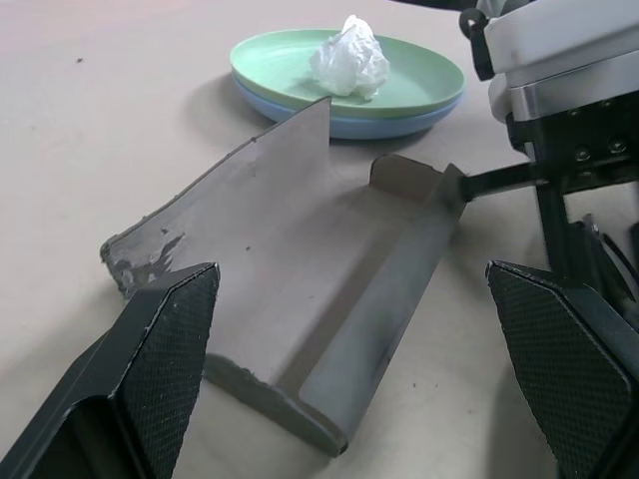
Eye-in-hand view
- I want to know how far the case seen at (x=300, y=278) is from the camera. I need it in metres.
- The depth of the case seen at (x=300, y=278) is 0.189m.
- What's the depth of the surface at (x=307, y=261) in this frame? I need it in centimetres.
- The range from the camera to the surface at (x=307, y=261) is 19.8cm.
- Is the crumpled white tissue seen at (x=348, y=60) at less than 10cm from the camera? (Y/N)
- N
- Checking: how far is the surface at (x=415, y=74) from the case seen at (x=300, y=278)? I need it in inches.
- In the real scene, the surface at (x=415, y=74) and the case seen at (x=300, y=278) are separated by 10.3in, point to point.
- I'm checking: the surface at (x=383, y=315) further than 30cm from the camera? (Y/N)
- N
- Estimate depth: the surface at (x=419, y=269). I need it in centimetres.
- The surface at (x=419, y=269) lies at roughly 16.1cm from the camera.
